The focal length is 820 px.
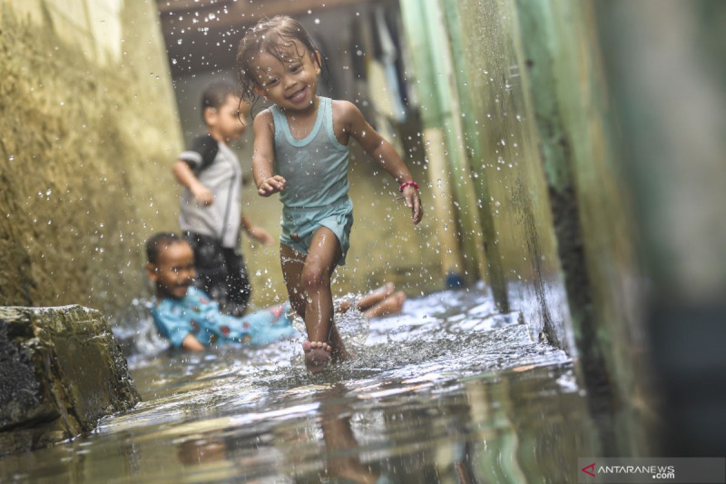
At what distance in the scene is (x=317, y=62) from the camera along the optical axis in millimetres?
3342

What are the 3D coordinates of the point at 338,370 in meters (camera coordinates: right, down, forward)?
(-0.08, 0.40, 2.57)

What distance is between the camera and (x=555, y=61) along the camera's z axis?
133 cm

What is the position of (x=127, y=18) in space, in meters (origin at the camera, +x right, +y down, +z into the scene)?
(-2.05, -1.95, 7.17)

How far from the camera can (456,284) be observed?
6984mm

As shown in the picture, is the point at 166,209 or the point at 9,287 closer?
the point at 9,287

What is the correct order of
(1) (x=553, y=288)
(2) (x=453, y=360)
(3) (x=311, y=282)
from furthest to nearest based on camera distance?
(3) (x=311, y=282) > (2) (x=453, y=360) > (1) (x=553, y=288)

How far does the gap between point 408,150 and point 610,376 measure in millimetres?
6551

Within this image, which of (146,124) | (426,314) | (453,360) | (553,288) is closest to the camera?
(553,288)

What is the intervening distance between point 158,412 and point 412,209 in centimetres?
128

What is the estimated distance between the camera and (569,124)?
51.7 inches

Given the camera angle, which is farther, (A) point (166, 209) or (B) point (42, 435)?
(A) point (166, 209)

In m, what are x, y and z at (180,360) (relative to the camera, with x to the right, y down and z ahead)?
(-0.92, 0.60, 4.13)

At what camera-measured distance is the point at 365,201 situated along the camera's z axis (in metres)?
8.04

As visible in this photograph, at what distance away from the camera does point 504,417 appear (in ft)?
4.73

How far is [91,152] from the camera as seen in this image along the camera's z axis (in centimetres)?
573

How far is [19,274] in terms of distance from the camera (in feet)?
12.9

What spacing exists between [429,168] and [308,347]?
202 inches

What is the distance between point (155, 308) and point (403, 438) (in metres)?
3.72

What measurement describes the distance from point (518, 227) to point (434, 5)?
3879 mm

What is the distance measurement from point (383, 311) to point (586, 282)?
12.4 ft

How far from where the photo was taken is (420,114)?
747cm

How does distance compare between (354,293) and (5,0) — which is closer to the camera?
(5,0)
